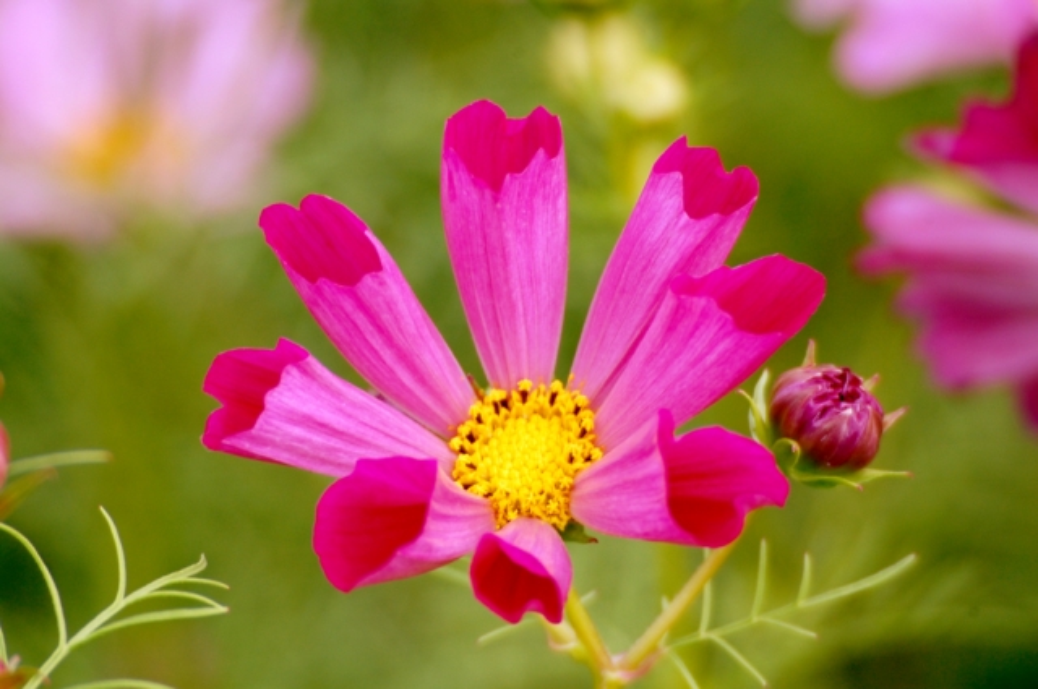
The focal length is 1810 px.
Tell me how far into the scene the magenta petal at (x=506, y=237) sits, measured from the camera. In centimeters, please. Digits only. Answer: 20.5
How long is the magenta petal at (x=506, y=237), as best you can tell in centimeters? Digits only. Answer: 3.1
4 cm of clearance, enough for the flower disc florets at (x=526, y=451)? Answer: Yes.
